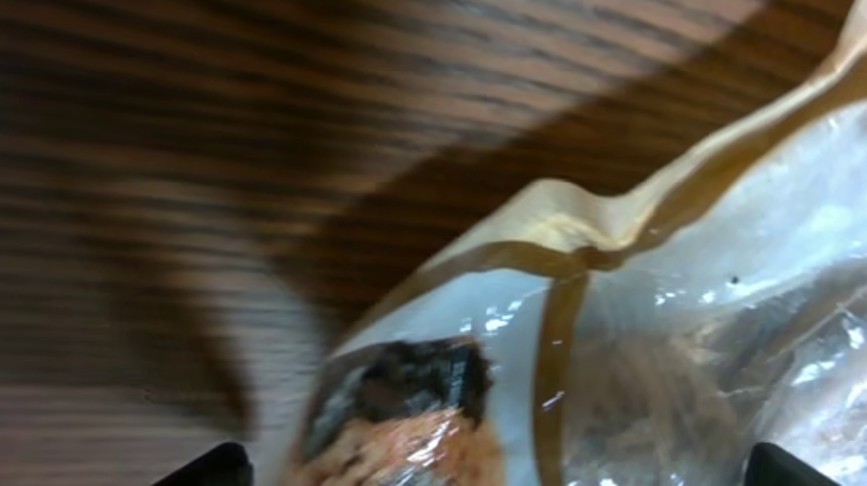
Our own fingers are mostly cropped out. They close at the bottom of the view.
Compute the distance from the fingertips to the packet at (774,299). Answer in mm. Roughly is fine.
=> Distance is 62 millimetres.
